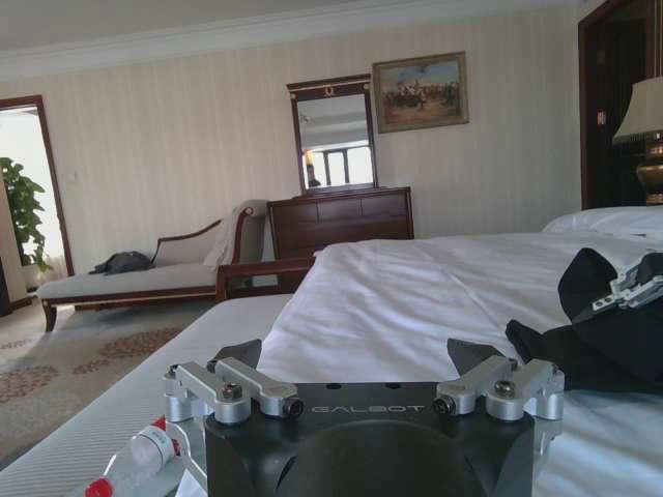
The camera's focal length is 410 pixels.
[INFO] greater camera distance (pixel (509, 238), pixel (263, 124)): Pixel (263, 124)
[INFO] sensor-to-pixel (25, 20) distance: 322 cm
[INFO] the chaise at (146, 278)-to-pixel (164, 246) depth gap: 58 cm
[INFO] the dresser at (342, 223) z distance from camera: 334 cm
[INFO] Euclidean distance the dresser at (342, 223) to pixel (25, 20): 300 cm
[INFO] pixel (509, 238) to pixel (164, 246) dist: 324 cm
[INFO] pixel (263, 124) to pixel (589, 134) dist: 284 cm
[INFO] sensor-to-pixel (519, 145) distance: 363 cm
